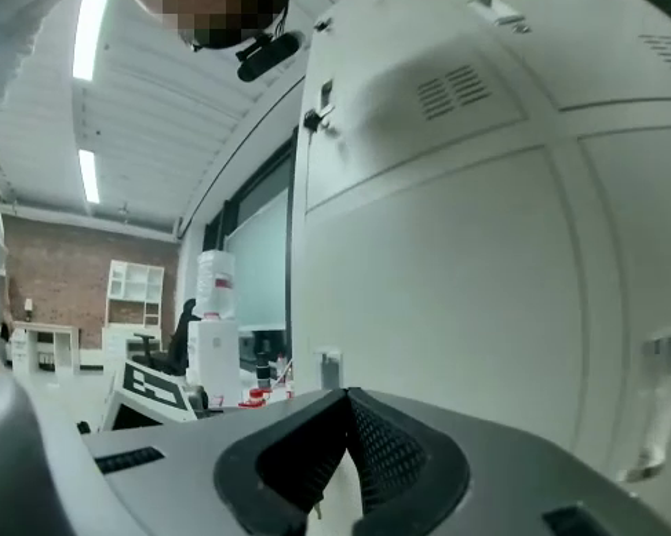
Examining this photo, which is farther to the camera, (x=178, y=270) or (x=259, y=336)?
(x=178, y=270)

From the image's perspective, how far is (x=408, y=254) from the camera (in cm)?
18.2

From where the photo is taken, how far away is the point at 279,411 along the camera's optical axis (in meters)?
0.077

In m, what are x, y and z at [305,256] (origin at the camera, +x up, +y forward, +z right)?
(0.015, 0.277, -0.040)

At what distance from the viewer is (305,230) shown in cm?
28.4

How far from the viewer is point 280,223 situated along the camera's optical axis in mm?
1861

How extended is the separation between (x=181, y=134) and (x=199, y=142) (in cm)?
23.9

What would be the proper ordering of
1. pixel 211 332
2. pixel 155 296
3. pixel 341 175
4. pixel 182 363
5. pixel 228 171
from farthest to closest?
pixel 155 296 > pixel 228 171 > pixel 182 363 > pixel 211 332 > pixel 341 175

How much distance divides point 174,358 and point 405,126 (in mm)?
2494

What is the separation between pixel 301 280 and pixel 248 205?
8.665 ft

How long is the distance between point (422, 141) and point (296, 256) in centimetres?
20.7

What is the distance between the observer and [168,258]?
11.823 feet

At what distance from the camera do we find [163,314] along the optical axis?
10.899 feet

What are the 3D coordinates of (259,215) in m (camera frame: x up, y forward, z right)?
(0.573, 2.189, -0.818)

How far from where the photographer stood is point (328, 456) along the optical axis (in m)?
0.076

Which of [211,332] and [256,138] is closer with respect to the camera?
[211,332]

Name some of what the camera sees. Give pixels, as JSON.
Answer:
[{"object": "white door", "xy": [470, 309]}]

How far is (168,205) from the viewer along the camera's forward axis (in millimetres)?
3180
